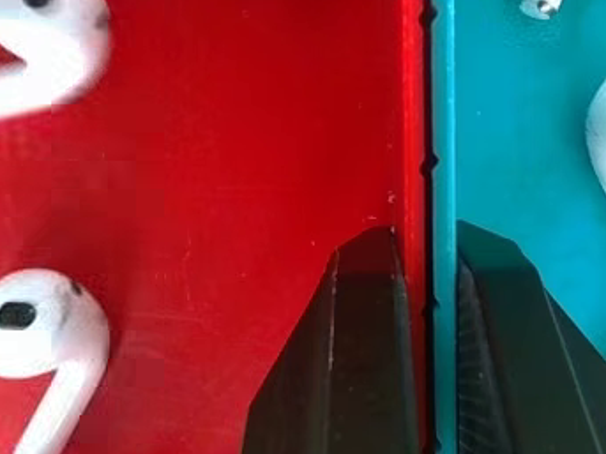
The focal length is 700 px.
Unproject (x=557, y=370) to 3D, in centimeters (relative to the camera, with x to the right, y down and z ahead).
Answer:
(2.4, 1.4, 6.5)

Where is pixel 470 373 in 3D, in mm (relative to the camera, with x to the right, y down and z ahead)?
(17, 15, 72)

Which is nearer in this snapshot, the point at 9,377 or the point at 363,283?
the point at 363,283

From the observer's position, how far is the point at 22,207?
0.136 metres

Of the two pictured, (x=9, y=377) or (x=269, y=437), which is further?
(x=9, y=377)

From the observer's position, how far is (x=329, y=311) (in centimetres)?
7.3

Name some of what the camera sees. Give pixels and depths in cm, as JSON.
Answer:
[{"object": "trays", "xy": [179, 117], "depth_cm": 12.5}]

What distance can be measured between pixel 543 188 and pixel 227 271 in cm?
5.9

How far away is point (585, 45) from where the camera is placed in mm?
119

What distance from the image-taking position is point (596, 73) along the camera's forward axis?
12.0cm

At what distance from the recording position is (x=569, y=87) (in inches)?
4.72

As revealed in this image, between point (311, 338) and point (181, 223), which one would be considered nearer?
point (311, 338)

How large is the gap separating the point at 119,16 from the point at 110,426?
0.076m

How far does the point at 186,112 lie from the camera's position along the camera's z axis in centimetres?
12.5

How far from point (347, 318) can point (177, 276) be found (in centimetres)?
6.6

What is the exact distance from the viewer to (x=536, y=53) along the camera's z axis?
0.389 feet

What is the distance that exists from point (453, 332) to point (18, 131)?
0.093 metres

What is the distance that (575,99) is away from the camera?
12.0 centimetres
